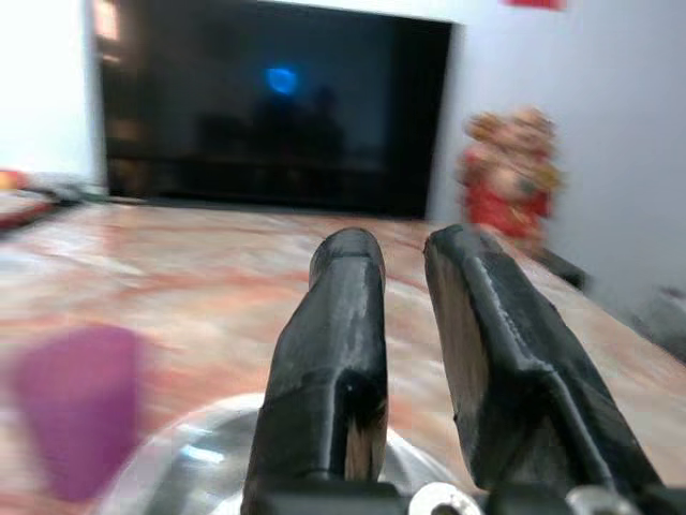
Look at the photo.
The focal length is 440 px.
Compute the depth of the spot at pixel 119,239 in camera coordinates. Estimated at 738 millimetres.
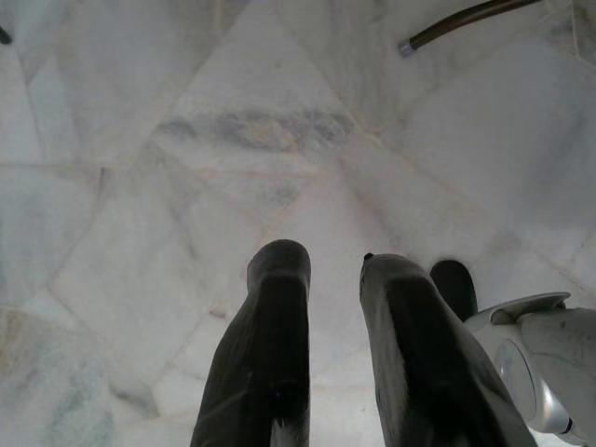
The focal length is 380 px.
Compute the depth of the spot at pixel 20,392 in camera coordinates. Estimated at 807 millimetres.
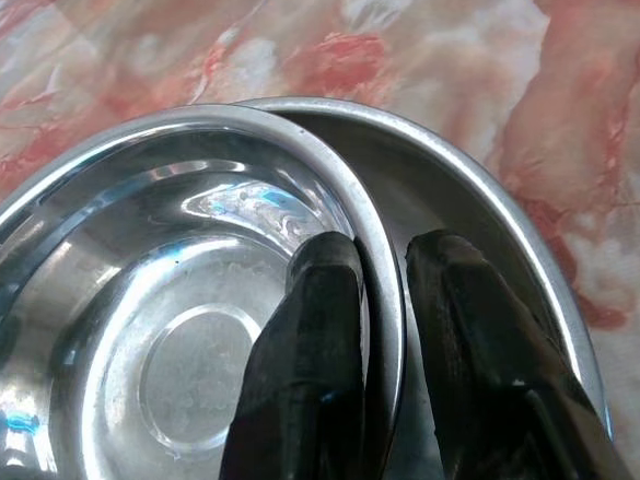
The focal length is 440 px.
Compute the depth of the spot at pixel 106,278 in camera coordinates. Estimated at 154 millimetres.
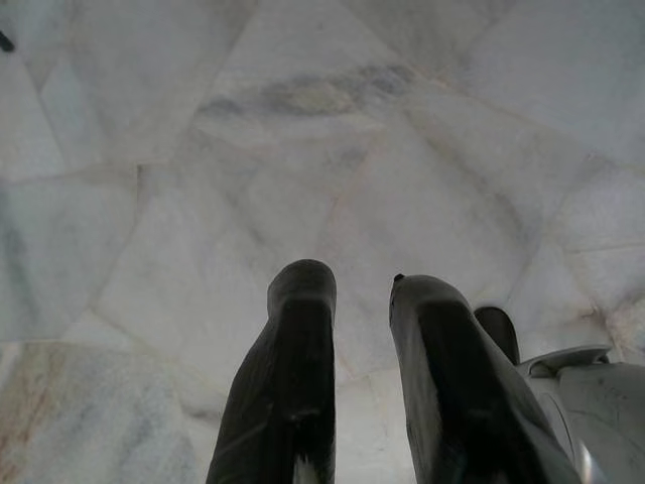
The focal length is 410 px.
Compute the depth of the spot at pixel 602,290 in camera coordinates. Estimated at 626 millimetres.
